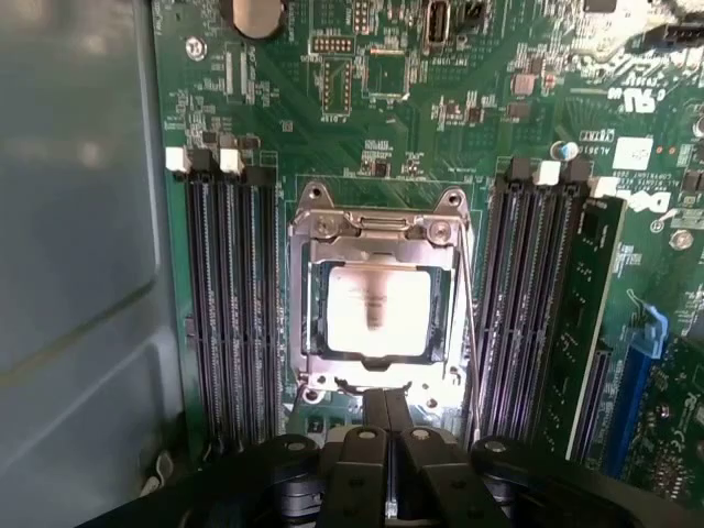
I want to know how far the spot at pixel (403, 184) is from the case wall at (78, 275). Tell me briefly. roughly 119 mm
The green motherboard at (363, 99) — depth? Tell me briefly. Looks like 166 mm.
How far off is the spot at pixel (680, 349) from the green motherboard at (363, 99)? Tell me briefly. Roughly 154 mm in a straight line.
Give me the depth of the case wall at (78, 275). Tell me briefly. 133 mm from the camera.
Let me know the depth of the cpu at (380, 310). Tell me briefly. 182 mm, roughly.
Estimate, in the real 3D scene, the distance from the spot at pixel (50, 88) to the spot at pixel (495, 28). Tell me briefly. Estimated: 145 mm.
